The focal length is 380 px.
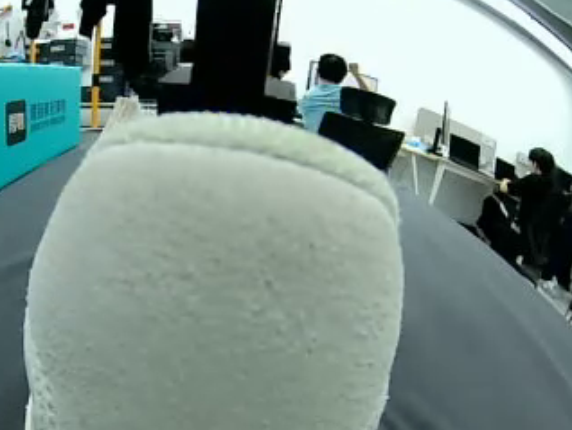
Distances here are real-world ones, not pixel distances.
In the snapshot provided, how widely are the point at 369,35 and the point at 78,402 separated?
359.3 centimetres

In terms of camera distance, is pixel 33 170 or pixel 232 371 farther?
pixel 33 170

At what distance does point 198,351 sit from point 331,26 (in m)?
3.45

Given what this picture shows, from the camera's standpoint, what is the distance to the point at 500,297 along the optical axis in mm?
354

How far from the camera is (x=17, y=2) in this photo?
2.40 m

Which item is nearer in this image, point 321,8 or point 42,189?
point 42,189

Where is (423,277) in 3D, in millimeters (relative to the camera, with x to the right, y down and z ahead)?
(132, 51, 341)

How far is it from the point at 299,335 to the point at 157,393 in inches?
0.82

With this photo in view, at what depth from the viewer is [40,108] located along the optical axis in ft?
1.48

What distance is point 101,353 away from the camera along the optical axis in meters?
0.04

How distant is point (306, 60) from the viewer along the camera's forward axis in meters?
3.07

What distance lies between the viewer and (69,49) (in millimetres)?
2261

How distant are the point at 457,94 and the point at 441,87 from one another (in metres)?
0.21

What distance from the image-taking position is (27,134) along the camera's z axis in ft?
1.36

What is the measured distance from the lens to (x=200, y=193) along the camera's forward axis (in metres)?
0.05

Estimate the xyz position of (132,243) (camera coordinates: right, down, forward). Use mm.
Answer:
(-20, 3, 46)

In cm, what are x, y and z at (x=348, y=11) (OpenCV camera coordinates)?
(66.5, -180.6, 301.6)

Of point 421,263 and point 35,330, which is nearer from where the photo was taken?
point 35,330

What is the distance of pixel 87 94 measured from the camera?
7.772 feet

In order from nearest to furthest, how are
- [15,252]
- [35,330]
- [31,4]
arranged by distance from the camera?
[35,330] → [15,252] → [31,4]

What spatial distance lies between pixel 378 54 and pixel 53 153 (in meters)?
3.25

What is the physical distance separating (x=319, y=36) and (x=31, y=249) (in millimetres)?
3245

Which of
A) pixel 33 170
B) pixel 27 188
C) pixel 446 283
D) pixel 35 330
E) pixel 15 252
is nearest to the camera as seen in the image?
pixel 35 330
